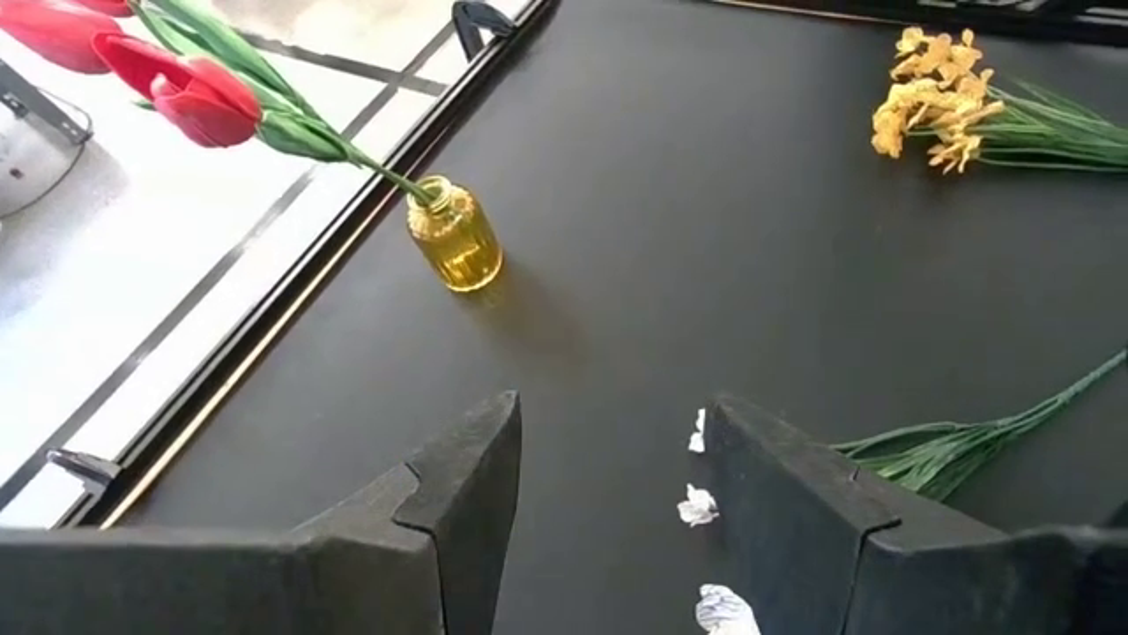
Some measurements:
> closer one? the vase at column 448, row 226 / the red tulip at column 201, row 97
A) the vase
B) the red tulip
B)
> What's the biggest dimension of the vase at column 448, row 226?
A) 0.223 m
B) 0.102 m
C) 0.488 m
B)
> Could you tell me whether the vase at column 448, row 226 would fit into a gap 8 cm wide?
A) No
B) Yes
B)
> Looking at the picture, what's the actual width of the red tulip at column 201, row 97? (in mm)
23 mm
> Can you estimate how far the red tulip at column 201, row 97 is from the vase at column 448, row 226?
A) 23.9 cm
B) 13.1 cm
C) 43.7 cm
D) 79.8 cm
A)
